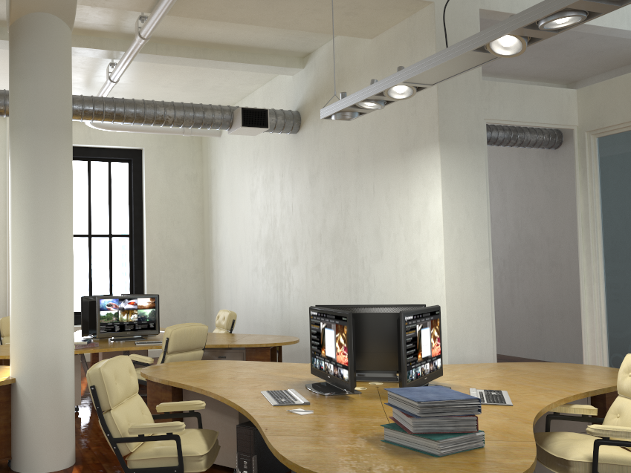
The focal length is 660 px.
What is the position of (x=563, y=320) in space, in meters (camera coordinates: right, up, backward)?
(3.91, -1.35, -11.32)

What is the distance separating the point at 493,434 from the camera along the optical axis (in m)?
3.39

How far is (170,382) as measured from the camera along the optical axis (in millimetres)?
4884

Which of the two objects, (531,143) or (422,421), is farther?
(531,143)

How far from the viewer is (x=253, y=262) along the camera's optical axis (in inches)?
413

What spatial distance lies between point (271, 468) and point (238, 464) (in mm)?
264

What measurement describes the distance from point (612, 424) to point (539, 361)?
24.8ft

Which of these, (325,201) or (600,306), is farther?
(325,201)

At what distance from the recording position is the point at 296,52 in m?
8.76

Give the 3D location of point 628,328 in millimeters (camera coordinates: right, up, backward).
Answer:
(3028, -908, -7054)

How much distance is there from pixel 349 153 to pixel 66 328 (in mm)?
4132

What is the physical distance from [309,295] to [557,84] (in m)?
5.51

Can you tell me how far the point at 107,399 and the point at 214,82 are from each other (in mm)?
6923

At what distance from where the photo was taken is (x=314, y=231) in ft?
28.7

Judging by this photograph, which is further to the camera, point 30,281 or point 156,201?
point 156,201

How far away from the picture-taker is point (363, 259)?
25.4 feet

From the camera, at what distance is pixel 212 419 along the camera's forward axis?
200 inches

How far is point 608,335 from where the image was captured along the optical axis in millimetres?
7247

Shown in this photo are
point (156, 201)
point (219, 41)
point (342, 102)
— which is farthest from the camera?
point (156, 201)

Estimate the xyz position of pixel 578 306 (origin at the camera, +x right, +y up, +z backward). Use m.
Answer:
(4.04, -1.09, -11.07)

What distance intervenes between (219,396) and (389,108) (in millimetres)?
4094

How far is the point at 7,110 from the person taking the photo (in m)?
7.26

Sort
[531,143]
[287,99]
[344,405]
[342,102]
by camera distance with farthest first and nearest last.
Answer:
[531,143]
[287,99]
[342,102]
[344,405]
